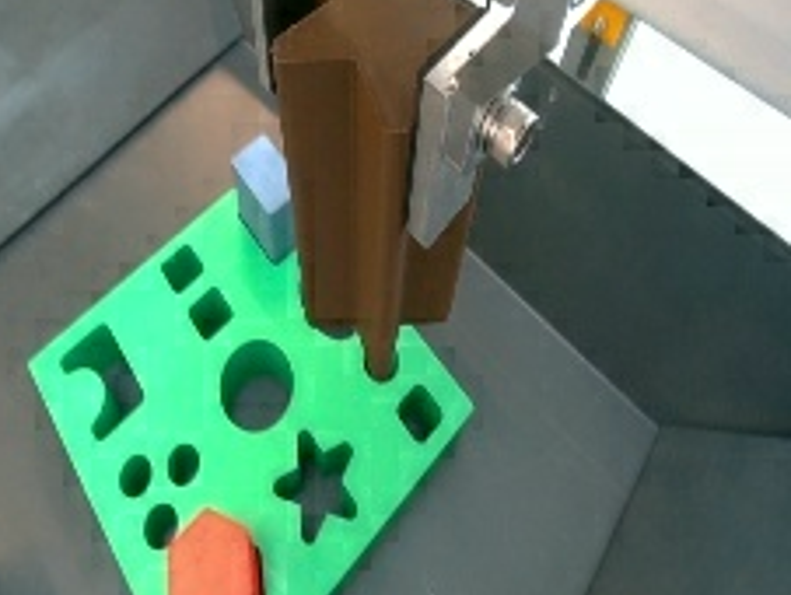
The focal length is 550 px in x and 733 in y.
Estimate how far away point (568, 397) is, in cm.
44.8
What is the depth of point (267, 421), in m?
0.43
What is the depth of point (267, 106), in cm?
57.2
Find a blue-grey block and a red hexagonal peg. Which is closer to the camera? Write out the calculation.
Blue-grey block: pixel (260, 169), depth: about 41.1 cm
Red hexagonal peg: pixel (218, 593), depth: about 29.0 cm
Compare the depths: 29.0 < 41.1
Closer to the camera: red hexagonal peg
